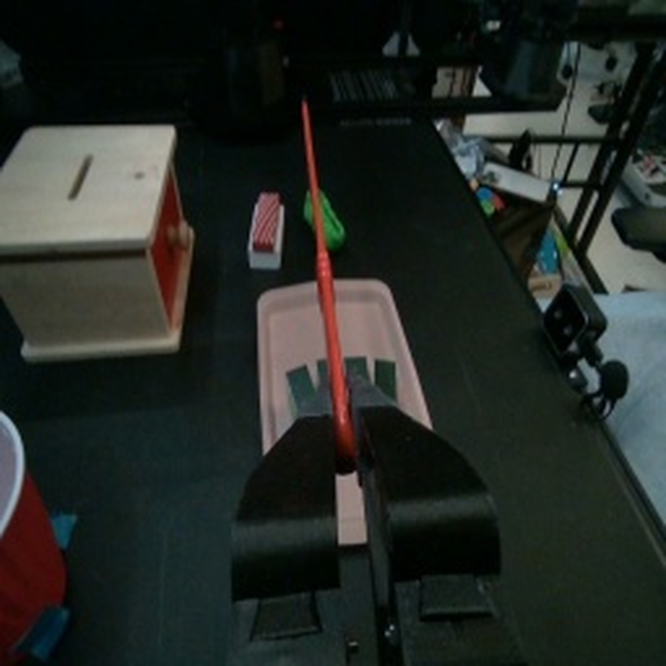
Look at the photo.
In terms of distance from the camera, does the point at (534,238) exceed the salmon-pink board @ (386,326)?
yes
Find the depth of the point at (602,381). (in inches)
14.3 inches
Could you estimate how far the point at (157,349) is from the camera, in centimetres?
37.6 centimetres
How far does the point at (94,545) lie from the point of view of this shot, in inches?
11.3 inches
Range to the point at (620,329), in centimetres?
59.5 centimetres
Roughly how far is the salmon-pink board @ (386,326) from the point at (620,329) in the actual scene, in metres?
0.414 metres
